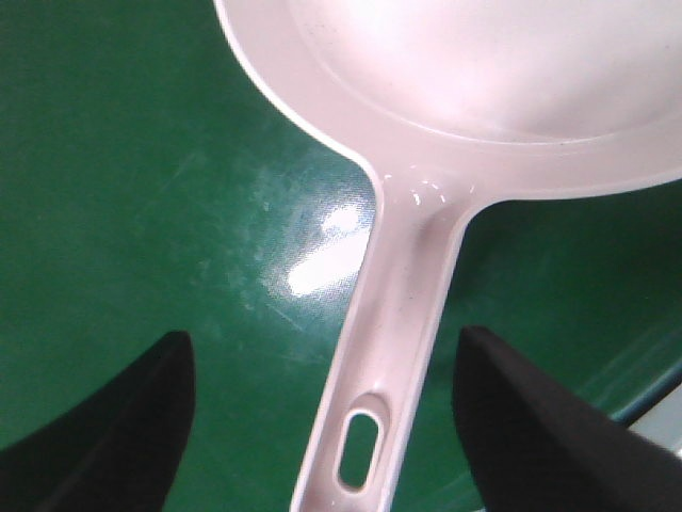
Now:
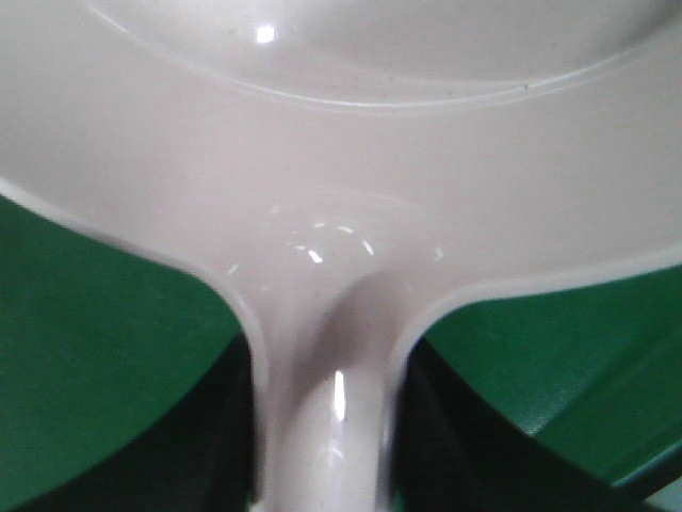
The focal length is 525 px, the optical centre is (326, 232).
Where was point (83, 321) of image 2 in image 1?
[211, 196]
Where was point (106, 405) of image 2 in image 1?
[201, 280]
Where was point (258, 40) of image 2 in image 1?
out of view
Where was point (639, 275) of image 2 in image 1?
[629, 196]
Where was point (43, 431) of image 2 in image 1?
[145, 300]
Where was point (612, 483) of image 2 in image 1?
[609, 410]
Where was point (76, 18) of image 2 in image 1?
out of view
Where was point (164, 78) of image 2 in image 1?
out of view
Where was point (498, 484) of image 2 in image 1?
on the gripper
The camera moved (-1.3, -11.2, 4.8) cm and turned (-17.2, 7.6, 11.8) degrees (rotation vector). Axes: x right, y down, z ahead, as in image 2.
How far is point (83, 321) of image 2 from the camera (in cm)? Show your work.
Match in image 1: (211, 196)
Lens distortion: small
Corrected for the turn = (211, 196) rotated by (17.2, -7.6, -11.8) degrees = (103, 61)
Parallax in y = 61 - 321 = -260 px
Pixels from centre = 61 - 232 = -171 px
Depth = (focal length * move down - pixels from centre * move ahead) / parallax = (525 * (-11.2) - (-171) * 4.8) / (-260) = (-5880 - (-820.8)) / (-260) = -5059.2 / (-260) = 19.5 cm
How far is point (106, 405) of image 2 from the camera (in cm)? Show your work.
Match in image 1: (201, 280)
Lens distortion: small
Corrected for the turn = (201, 280) rotated by (17.2, -7.6, -11.8) degrees = (119, 154)
Parallax in y = 154 - 405 = -251 px
Pixels from centre = 154 - 232 = -78 px
Depth = (focal length * move down - pixels from centre * move ahead) / parallax = (525 * (-11.2) - (-78) * 4.8) / (-251) = (-5880 - (-374.4)) / (-251) = -5505.6 / (-251) = 21.9 cm
